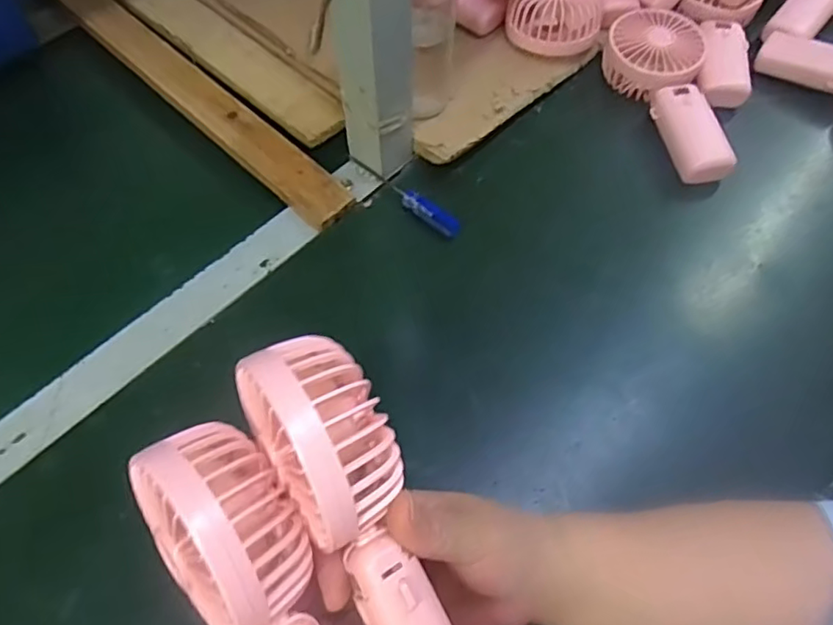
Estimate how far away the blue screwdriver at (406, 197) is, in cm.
48.9
